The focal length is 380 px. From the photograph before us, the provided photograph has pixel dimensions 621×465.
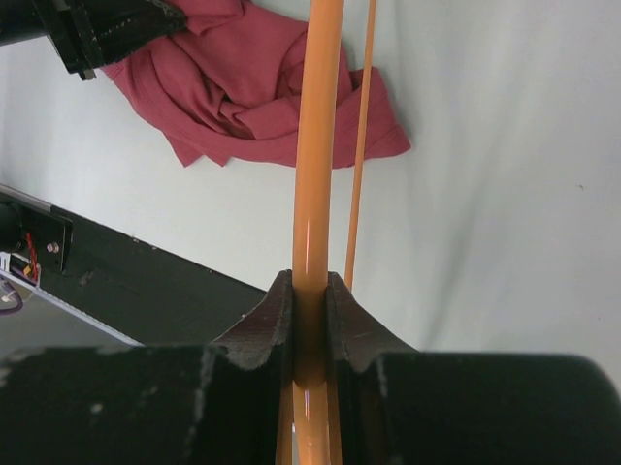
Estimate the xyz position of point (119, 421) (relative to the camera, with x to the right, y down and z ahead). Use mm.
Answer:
(-16, 15, 31)

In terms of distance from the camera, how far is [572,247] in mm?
272

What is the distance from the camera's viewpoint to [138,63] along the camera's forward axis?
0.331m

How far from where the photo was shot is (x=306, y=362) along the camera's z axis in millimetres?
114

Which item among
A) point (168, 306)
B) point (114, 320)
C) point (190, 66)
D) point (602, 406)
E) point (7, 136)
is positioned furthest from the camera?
point (7, 136)

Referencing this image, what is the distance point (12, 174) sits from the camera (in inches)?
19.83

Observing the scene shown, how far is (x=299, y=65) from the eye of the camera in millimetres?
311

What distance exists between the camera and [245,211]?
1.226 ft

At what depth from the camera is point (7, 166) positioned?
50.5 cm

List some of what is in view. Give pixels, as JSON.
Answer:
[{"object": "hanger", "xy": [318, 126]}]

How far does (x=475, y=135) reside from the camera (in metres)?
0.288

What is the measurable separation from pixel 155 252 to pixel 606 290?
0.415m

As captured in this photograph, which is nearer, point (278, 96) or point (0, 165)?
point (278, 96)

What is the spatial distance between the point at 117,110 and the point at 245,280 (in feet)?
0.793

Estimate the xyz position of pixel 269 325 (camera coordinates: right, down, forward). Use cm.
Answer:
(-1.1, 2.2, 9.2)

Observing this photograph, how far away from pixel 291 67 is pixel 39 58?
35.7 cm

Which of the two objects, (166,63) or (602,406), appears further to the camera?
(166,63)

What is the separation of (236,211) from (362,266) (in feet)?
0.450
